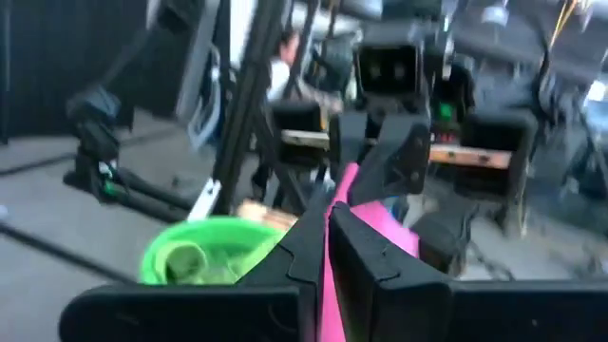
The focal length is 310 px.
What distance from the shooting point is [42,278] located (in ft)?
4.264

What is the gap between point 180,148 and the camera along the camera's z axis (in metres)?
3.108

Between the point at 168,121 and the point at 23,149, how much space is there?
150.0cm

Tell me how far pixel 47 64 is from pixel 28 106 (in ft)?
1.149

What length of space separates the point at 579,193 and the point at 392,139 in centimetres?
528.8

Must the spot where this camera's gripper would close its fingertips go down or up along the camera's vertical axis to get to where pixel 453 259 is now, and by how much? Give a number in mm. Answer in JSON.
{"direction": "down", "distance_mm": 115}

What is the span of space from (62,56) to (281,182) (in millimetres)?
2758

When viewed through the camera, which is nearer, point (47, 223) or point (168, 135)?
point (47, 223)

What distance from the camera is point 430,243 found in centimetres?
45.4

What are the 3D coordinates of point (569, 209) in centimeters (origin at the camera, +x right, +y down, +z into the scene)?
(359.4, 55.2, 411.8)

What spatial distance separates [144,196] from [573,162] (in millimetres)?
5120

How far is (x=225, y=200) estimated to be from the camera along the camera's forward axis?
48.1cm

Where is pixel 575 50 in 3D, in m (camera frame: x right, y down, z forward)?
(2.988, -1.291, 3.355)

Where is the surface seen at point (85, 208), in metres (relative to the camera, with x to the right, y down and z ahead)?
(-1.304, 0.240, 1.839)

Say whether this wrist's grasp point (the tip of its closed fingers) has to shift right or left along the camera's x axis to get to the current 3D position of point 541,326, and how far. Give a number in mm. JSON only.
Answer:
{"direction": "right", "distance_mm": 18}

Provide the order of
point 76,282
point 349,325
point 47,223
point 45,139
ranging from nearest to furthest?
point 349,325 < point 76,282 < point 47,223 < point 45,139

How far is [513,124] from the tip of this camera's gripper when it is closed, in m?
0.159

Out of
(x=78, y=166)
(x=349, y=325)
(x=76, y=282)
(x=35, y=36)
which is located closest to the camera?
(x=349, y=325)

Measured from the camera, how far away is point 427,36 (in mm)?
222

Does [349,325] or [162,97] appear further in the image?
[162,97]

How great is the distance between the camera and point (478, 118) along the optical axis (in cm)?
20.8

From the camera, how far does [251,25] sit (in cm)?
41.4

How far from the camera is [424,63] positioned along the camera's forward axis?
0.228 metres

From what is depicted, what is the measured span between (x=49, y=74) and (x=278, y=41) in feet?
8.970

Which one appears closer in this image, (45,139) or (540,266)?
(45,139)

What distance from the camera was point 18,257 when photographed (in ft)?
4.456

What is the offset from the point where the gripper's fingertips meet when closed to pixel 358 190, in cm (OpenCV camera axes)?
(2.0, -0.6, 6.2)
